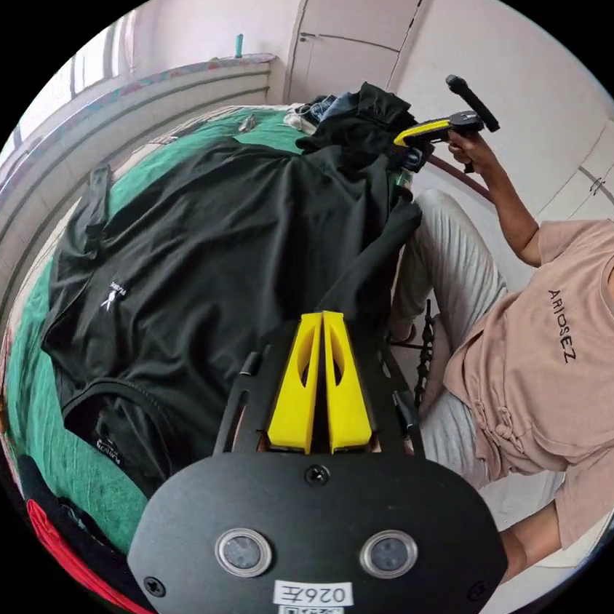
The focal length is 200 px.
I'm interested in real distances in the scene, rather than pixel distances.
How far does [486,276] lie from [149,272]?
0.676m

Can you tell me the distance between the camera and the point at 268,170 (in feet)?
1.444

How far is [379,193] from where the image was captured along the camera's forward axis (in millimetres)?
403

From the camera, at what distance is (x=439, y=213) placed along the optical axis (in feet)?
1.274

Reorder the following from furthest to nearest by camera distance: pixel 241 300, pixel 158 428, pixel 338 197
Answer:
1. pixel 338 197
2. pixel 241 300
3. pixel 158 428

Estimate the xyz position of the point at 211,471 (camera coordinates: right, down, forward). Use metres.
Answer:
(-0.029, 0.046, 0.044)

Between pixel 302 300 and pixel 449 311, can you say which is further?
pixel 449 311

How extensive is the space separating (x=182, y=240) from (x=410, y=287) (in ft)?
1.877

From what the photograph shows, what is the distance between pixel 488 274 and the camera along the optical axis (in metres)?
0.348

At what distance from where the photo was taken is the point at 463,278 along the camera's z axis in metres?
0.373

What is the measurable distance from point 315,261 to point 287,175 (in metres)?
0.242

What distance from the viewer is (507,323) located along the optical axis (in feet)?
0.815

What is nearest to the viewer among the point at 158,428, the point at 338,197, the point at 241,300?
the point at 158,428

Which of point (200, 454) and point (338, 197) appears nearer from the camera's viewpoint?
point (200, 454)

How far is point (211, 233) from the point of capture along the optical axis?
346 mm

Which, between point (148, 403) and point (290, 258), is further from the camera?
point (290, 258)

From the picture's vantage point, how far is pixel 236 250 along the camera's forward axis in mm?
334

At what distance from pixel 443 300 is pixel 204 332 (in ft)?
1.634

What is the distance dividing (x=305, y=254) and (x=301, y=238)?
37mm

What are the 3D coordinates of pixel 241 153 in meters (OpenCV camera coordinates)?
(-0.182, -0.410, 0.448)

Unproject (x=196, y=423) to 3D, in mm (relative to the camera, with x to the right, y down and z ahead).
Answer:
(-139, 140, 208)

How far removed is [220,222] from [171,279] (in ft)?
0.474

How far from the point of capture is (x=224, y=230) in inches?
13.80
